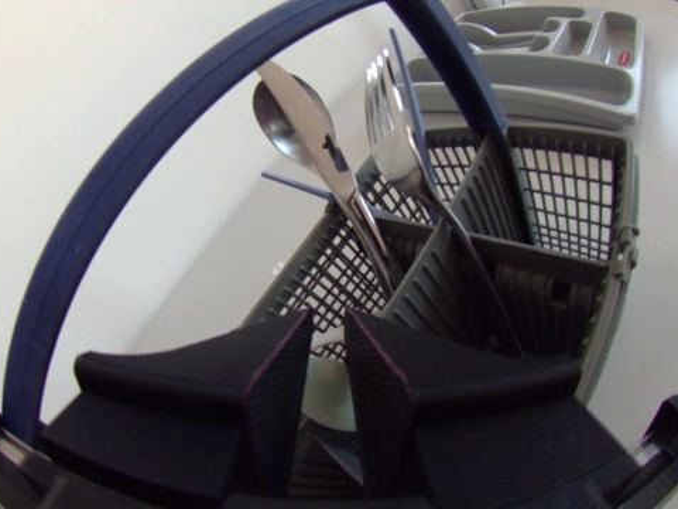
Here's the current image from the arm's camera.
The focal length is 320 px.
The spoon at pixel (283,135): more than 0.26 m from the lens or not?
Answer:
no
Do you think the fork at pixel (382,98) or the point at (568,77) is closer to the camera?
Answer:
the fork at pixel (382,98)
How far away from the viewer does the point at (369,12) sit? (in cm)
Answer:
67 cm
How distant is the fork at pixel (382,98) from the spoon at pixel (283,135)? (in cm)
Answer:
8 cm
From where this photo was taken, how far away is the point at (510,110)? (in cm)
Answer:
30 cm
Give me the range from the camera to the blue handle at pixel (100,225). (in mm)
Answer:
50 mm
